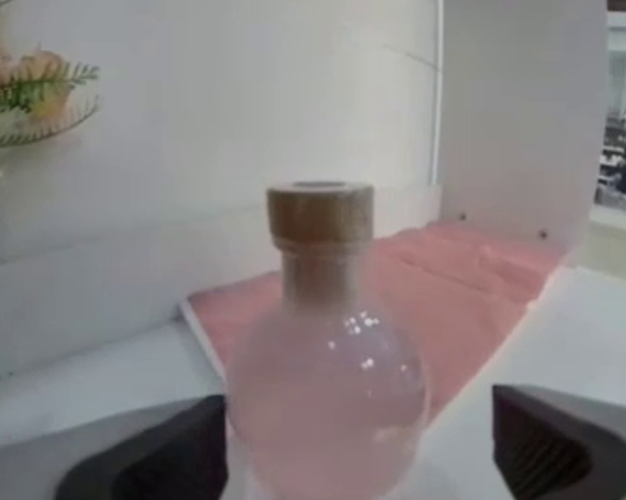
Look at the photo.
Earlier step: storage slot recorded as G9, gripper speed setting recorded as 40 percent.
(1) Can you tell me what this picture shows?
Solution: A round bottle with a brown top stands between two dark gripper fingers, with a pink sheet of material on a white surface behind it and some leaves and orange petals at the upper left.
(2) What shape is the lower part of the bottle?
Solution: The lower part of the bottle is round, like a ball.
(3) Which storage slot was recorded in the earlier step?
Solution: The recorded storage slot was G9.
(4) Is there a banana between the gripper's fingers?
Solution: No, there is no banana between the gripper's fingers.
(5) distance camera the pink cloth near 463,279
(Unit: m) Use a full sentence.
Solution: From the viewpoint of this photo, the pink cloth near 463,279 is 0.263 meters away.
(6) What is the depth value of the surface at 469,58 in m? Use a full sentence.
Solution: From the viewpoint of this photo, the surface at 469,58 is 0.340 meters away.
